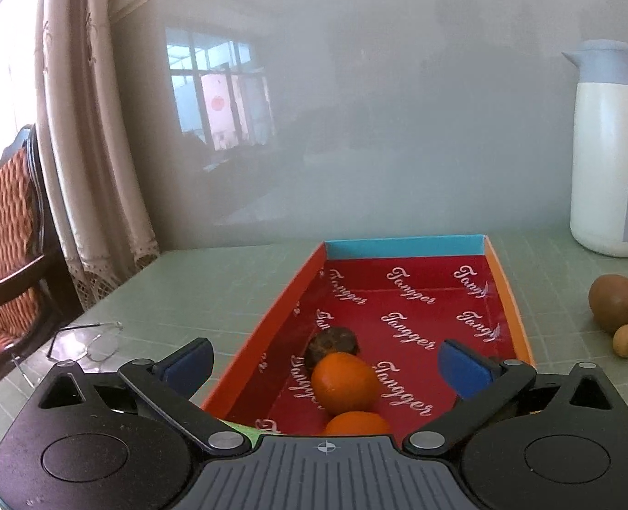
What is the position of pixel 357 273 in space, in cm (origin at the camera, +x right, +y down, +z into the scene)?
(4.4, 1.9, 35.3)

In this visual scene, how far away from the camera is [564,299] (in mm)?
264

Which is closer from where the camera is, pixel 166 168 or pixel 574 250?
pixel 574 250

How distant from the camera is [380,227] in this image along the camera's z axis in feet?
1.71

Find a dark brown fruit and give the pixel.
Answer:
[331, 346]

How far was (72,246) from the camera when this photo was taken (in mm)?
556

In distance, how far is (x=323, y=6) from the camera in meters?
0.41

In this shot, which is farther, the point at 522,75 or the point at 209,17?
the point at 209,17

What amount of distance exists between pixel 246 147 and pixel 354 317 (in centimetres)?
36.1

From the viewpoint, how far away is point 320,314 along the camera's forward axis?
325mm

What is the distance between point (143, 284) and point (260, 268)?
0.20 m

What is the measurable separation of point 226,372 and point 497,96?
0.46 m

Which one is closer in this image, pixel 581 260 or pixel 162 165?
pixel 581 260

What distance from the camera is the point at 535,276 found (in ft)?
1.03

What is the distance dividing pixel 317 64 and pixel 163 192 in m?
0.39

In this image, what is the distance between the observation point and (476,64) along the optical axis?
1.249ft

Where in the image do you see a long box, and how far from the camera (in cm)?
[505, 290], 21.3 cm

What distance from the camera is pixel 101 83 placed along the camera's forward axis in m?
0.50

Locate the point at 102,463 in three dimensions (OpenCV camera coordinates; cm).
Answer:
(-4.0, 3.8, 4.6)
